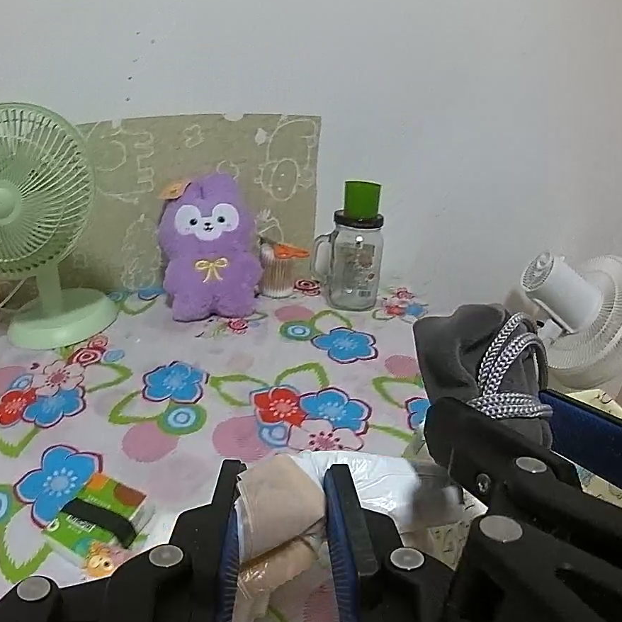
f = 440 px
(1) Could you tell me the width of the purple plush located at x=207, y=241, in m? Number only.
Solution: 0.13
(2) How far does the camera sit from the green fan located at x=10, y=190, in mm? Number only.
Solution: 378
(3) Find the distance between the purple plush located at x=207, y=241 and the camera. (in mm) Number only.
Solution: 577
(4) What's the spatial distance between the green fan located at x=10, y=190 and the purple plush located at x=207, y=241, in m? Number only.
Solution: 0.28
